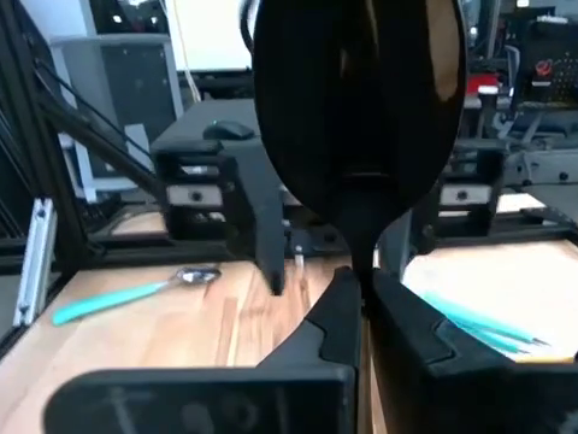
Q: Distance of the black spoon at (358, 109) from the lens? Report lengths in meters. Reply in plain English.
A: The camera is 0.088 m from the black spoon at (358, 109).
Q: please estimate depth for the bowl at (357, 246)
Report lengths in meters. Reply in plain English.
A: Roughly 0.099 m from the viewpoint.
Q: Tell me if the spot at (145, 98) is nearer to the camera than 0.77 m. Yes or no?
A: no
